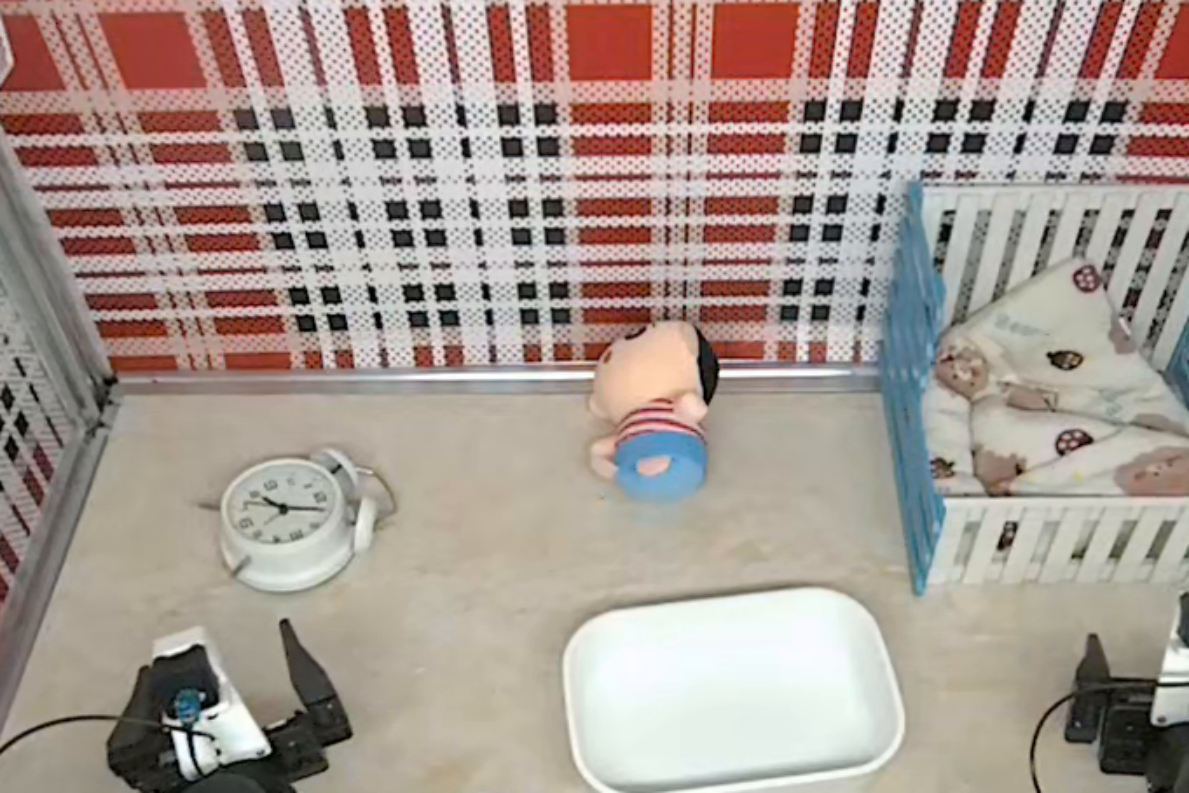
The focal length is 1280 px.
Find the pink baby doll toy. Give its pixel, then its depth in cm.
(655, 379), 113.1 cm
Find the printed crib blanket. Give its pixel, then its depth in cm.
(1050, 388), 119.1 cm
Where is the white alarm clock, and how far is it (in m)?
(290, 524), 1.073 m
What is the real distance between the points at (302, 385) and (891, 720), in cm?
69.2
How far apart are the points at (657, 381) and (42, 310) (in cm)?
56.3
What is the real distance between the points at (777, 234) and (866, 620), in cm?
39.4
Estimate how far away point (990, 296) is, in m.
1.18
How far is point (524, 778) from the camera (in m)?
0.98
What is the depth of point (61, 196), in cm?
113.0
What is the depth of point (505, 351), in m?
1.29
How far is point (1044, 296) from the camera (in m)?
1.15
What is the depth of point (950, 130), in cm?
108.5
